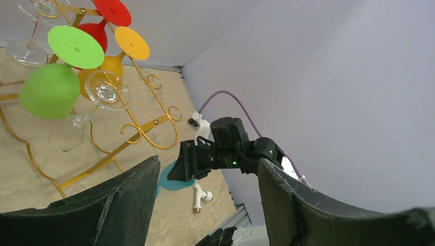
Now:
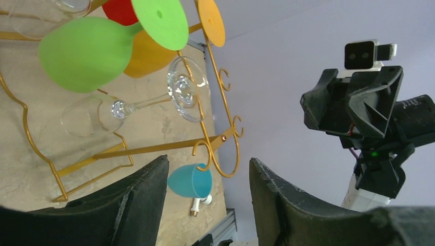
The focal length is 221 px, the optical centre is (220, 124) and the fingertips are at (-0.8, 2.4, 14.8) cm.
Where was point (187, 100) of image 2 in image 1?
[109, 99]
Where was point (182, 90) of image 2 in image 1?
[103, 93]
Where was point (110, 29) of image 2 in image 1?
[53, 68]
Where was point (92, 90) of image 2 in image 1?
[61, 115]
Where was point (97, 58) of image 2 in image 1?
[51, 89]
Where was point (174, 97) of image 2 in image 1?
[95, 99]
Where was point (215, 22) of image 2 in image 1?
[138, 44]
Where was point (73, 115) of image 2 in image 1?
[54, 137]
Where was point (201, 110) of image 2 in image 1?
[124, 102]
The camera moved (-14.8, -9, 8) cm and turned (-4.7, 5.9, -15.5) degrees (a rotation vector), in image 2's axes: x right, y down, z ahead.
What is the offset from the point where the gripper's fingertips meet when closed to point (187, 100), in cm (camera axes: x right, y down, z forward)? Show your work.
In image 1: (109, 99)
Lens distortion: small
With the camera's turn undone = (109, 99) rotated by (4.7, -5.9, 15.5) degrees = (91, 44)
Disparity in x = 91 - 187 = -96 px
Pixels from centre = 91 - 220 = -129 px
Depth = (focal length * move right - pixels from centre * move ahead) / disparity = (221 * (-14.8) - (-129) * 8) / (-96) = (-3270.8 - (-1032)) / (-96) = -2238.8 / (-96) = 23.3 cm
Right of the camera = (x - centre x) * depth / focal length = (187 - 220) * 23.3 / 221 = -3.5 cm
Down from the camera = (y - centre y) * depth / focal length = (100 - 124) * 23.3 / 221 = -2.5 cm
From the fingertips = (right, down, depth) - fingertips = (-3.5, -2.5, 23.3) - (-0.8, 2.4, 14.8) = (-2.7, -4.9, 8.5) cm
Between the fingers? no
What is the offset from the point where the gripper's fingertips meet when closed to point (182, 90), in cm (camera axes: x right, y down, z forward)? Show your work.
In image 1: (103, 93)
Lens distortion: small
With the camera's turn undone = (103, 93) rotated by (4.7, -5.9, 15.5) degrees = (86, 36)
Disparity in x = 86 - 182 = -96 px
Pixels from centre = 86 - 220 = -134 px
Depth = (focal length * move right - pixels from centre * move ahead) / disparity = (221 * (-14.8) - (-134) * 8) / (-96) = (-3270.8 - (-1072)) / (-96) = -2198.8 / (-96) = 22.9 cm
Right of the camera = (x - centre x) * depth / focal length = (182 - 220) * 22.9 / 221 = -3.9 cm
Down from the camera = (y - centre y) * depth / focal length = (90 - 124) * 22.9 / 221 = -3.5 cm
From the fingertips = (right, down, depth) - fingertips = (-3.9, -3.5, 22.9) - (-0.8, 2.4, 14.8) = (-3.1, -5.9, 8.1) cm
Between the fingers? no
